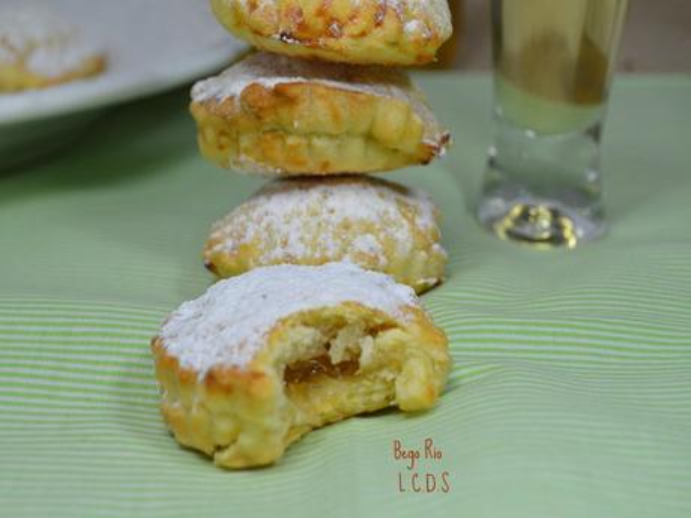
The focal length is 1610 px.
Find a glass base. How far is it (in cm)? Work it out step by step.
Pixel: (543, 186)
Opposite edges: (488, 161), (603, 215)
Size in pixels = √((603 - 488)² + (215 - 161)²) = 127 px
Actual size ≈ 3.9 cm
Distance = focal length · actual size / size in pixels = 1610 · 3.9 / 127 = 49.4 cm
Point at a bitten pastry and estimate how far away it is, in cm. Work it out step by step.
Pixel: (293, 359)
Opposite edges: (161, 386), (437, 329)
Size in pixels = √((437 - 161)² + (386 - 329)²) = 282 px
Actual size ≈ 6.5 cm
Distance = focal length · actual size / size in pixels = 1610 · 6.5 / 282 = 37.1 cm
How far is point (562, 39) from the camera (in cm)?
46.9
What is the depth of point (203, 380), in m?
0.35
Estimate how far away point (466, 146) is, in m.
0.58
